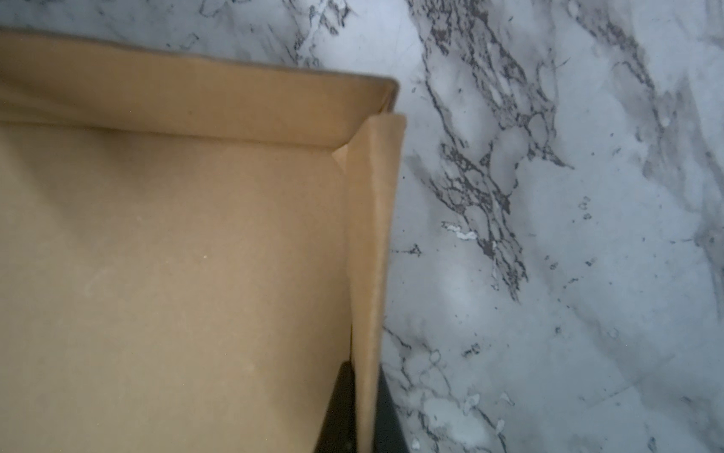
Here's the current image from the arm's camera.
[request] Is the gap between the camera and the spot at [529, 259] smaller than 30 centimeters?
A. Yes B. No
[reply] A. Yes
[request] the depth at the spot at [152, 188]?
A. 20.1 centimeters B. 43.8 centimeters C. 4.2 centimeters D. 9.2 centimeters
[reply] D. 9.2 centimeters
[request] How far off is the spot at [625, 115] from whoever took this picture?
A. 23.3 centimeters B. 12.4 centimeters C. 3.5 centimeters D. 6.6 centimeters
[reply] B. 12.4 centimeters
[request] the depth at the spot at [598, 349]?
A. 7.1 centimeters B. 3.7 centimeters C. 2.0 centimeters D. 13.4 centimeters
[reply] D. 13.4 centimeters
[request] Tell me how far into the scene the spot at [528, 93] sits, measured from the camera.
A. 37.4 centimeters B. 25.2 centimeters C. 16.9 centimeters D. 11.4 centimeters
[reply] D. 11.4 centimeters
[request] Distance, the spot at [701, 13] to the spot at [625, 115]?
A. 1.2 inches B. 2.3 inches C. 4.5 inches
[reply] B. 2.3 inches
